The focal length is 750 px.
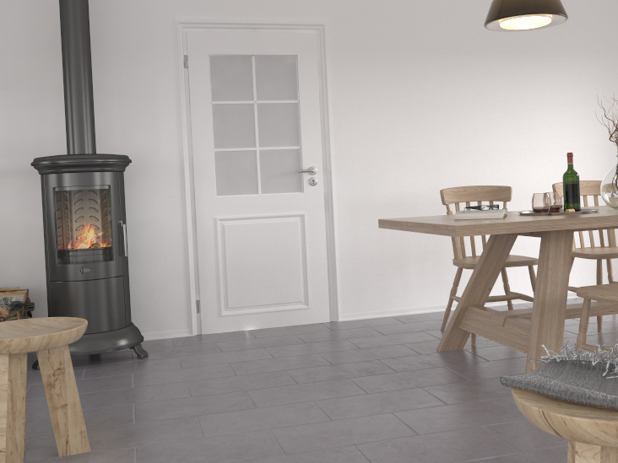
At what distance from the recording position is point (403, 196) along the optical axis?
5.31 m

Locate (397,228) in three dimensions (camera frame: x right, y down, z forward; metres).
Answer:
(0.45, -0.01, 3.78)

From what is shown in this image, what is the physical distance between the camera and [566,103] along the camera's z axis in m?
5.58

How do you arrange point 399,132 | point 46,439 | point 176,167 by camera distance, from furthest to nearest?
point 399,132 > point 176,167 > point 46,439

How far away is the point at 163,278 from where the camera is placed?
16.2 ft

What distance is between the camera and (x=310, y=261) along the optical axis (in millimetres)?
5176

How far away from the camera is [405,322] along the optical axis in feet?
16.6

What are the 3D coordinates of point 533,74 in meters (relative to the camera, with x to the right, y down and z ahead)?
(1.69, -1.18, 5.51)

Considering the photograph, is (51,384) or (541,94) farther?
(541,94)

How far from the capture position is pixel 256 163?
508 cm

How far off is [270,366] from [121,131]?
1.88 metres

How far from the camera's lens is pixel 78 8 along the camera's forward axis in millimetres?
4326

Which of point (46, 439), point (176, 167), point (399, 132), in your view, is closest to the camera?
point (46, 439)

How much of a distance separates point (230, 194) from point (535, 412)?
3.75 meters

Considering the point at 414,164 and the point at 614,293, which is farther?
the point at 414,164

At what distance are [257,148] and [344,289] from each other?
1146 millimetres

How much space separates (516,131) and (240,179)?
2.09 meters

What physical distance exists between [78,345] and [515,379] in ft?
10.3

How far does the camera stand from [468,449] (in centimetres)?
260

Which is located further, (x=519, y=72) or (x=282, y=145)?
(x=519, y=72)

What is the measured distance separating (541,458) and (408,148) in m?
3.13

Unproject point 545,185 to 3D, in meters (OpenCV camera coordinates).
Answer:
(1.79, -0.35, 5.57)

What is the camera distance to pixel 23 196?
15.5 ft
